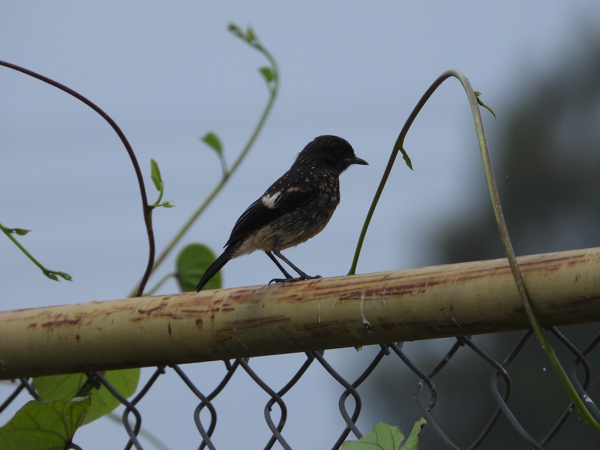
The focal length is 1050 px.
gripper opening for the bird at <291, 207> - 0.04 metres
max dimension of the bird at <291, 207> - 0.13 metres
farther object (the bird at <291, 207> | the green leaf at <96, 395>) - The bird
